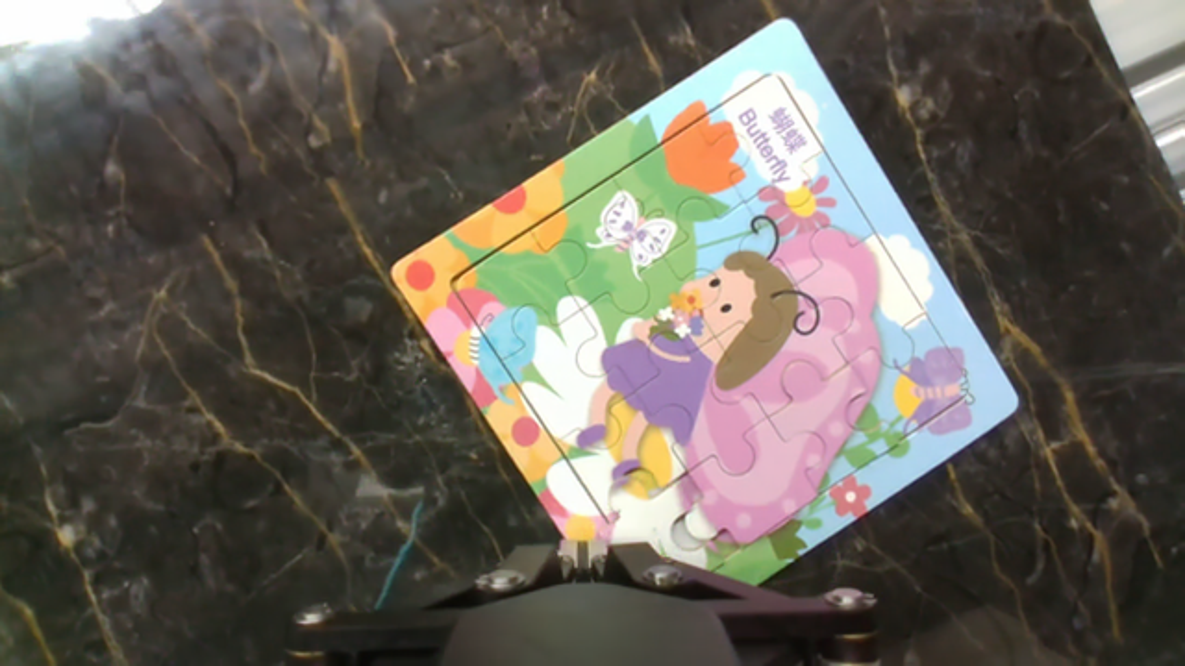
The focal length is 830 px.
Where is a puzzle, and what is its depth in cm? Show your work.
Position in the image: (689, 308)
Opposite edges: (515, 462), (906, 214)
Size in pixels = √((906 − 515)² + (462 − 214)²) = 463 px
Real size ≈ 14.7 cm
Distance = focal length × real size ÷ size in pixels = 830 × 14.7 ÷ 463 = 26.4 cm
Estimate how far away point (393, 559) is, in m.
0.26
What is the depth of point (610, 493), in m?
0.26
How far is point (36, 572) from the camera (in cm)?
25.3
